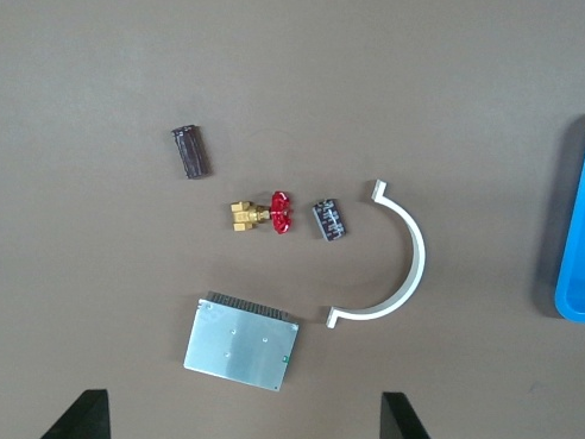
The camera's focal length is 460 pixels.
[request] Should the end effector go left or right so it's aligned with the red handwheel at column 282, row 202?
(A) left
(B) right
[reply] B
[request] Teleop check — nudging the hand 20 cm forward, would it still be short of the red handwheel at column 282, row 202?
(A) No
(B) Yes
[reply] B
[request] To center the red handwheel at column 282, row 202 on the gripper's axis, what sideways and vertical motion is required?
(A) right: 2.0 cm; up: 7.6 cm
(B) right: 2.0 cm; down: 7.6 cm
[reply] A
